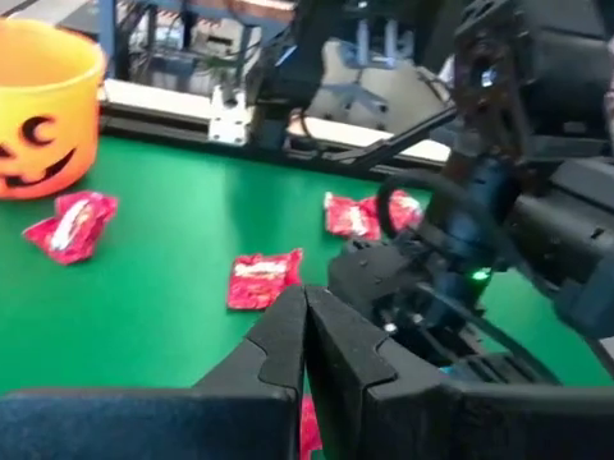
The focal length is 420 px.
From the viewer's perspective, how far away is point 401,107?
3174mm

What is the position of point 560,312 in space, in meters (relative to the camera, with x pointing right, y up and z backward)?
(0.123, -0.040, -0.212)

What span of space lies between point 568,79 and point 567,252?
0.088 meters

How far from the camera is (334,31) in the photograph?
0.460m

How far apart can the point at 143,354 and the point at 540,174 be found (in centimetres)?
29.8

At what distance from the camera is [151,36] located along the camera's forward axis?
242.7cm

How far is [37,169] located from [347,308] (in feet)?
1.319

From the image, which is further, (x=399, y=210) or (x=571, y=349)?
(x=399, y=210)

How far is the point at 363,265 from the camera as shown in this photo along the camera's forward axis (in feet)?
0.915

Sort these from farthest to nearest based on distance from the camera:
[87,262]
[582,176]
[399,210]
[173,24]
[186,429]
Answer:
[173,24] > [399,210] > [87,262] > [582,176] > [186,429]

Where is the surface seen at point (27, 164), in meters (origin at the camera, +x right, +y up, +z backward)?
(-0.265, 0.063, -0.368)

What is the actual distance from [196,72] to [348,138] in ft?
6.859

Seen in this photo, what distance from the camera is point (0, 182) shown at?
1.222 ft

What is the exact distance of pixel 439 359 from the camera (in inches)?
10.56

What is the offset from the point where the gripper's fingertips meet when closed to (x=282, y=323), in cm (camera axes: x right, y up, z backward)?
(-0.5, 0.2, 3.0)

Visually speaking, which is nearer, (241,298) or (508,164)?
(508,164)

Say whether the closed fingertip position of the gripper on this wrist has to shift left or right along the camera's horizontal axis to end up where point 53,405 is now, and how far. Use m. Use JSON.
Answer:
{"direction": "left", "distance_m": 0.021}

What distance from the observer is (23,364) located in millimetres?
286

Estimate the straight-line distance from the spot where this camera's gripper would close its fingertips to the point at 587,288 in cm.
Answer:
15.8

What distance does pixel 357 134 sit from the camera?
72.0 centimetres

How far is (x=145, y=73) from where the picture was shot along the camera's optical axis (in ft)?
7.380

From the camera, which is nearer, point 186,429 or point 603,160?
point 186,429

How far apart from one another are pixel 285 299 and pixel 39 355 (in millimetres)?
294

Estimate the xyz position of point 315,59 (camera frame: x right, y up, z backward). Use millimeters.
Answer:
(8, 199, -487)

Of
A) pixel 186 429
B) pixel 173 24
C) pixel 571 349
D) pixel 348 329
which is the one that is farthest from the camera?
pixel 173 24

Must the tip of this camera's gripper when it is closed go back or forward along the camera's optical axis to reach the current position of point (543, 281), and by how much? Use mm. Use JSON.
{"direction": "forward", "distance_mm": 113}

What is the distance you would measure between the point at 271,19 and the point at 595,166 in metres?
1.420
